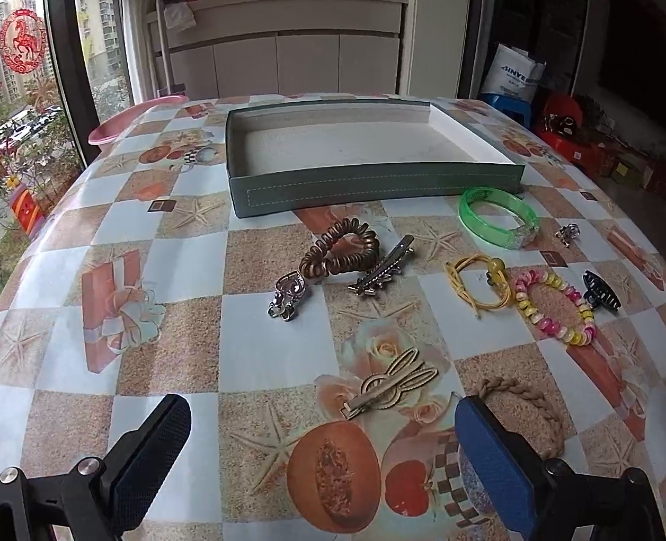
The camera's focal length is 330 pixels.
Q1. What distance separates the pink basin at 127,119 from the camera?
A1. About 100.5 centimeters.

Q2. How far is the gold bunny clip at 392,384 from me, looking through this camera?
A2. About 15.5 centimeters.

Q3. Does point 360,59 or the empty green tray at 371,185 sit farther from the camera?
A3. Point 360,59.

Q4. Give the depth of point 204,381 relative to the camera.
A4. About 15.2 centimeters.

Q5. How far is point 266,239 from where the picture was taken?
A5. About 23.7 centimeters.

